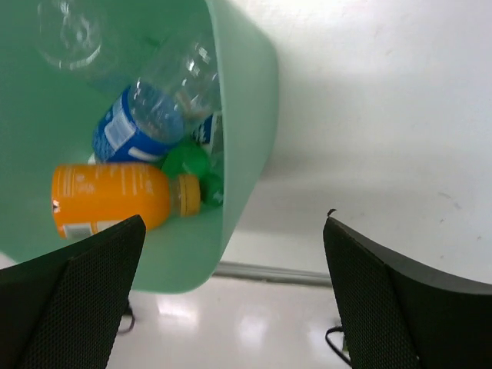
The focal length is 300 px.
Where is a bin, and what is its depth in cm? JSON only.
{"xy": [250, 115], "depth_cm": 21.2}
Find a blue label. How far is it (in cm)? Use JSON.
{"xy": [119, 132], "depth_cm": 25.6}
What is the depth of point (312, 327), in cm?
50.8
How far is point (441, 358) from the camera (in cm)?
6.3
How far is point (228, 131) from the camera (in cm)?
15.6
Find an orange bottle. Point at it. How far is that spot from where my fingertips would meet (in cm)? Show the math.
Where the fingertips would meet: pixel (233, 222), depth ≈ 14.9 cm
Orange bottle: pixel (108, 196), depth ≈ 24.3 cm
Ahead = object depth - fingertip depth = 24.3 - 14.9 = 9.4 cm
Right of the fingertips ≈ -10.5 cm
Down from the fingertips ≈ -1.1 cm
Straight-line distance = √(ahead² + right² + down²) = √(9.4² + (-10.5)² + (-1.1)²) = 14.1 cm
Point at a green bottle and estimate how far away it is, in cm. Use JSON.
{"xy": [193, 164], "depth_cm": 32.0}
